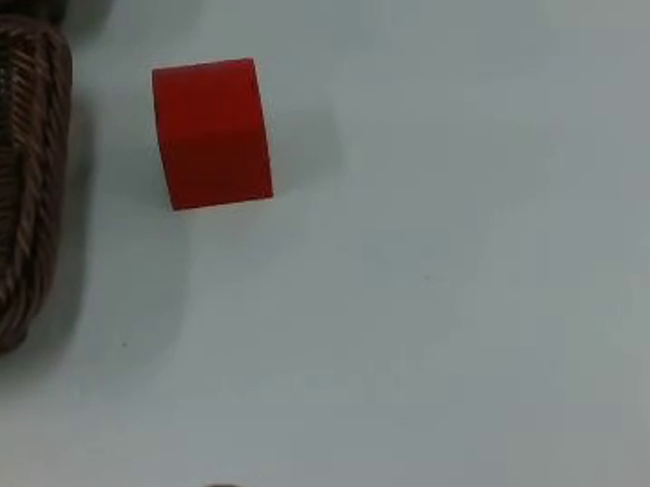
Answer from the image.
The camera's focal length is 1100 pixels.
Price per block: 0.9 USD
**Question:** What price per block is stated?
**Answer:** 0.9 USD

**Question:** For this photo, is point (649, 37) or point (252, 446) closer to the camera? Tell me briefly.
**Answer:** Of point (252, 446) and point (649, 37), the one nearer the lens is point (252, 446).

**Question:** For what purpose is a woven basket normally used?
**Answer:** It is normally used for holding or carrying items.

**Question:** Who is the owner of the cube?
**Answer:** The photo does not reveal this.

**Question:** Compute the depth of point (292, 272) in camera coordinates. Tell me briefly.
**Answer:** Seen from the camera, point (292, 272) lies at a depth of 50.0 cm.

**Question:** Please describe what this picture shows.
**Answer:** The picture shows a red cube resting on a plain, pale surface, with part of a brown woven basket visible at the left edge.

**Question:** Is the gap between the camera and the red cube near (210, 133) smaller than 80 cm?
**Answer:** yes

